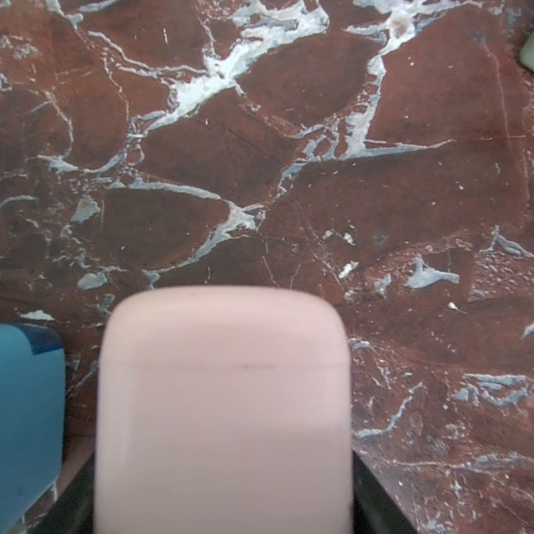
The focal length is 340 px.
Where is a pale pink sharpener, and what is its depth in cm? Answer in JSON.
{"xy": [223, 457], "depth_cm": 6.5}
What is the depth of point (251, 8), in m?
0.180
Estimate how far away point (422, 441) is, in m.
0.148
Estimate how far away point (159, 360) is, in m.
0.068
